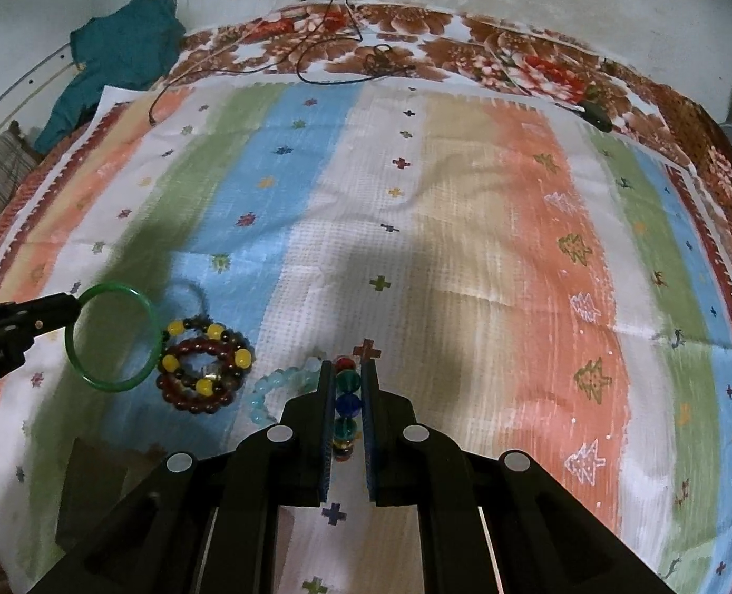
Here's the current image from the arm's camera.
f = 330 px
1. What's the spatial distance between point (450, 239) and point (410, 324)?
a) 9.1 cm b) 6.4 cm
a
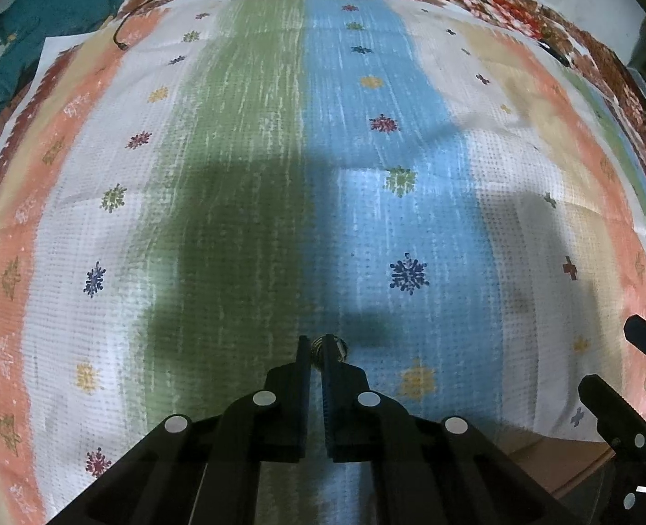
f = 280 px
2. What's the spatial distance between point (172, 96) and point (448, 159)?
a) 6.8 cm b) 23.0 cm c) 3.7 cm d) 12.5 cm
b
